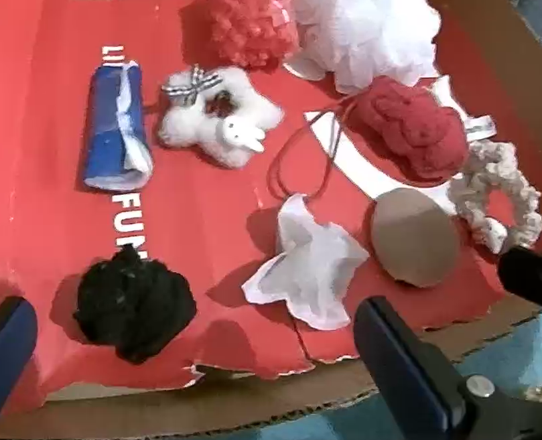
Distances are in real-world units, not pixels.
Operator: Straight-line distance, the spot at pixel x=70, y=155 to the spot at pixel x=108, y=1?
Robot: 13.1 cm.
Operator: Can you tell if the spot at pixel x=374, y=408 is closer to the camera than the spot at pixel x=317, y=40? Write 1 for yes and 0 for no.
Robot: 1
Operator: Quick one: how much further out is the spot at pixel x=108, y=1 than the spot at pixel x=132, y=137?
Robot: 6.3 cm.
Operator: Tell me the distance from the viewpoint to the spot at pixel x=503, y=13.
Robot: 24.4 cm.
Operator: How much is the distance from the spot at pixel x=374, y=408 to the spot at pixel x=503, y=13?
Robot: 27.6 cm.
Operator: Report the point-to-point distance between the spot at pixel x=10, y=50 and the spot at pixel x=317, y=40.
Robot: 17.3 cm.
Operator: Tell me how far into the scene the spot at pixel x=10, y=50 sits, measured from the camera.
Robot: 16.8 cm.
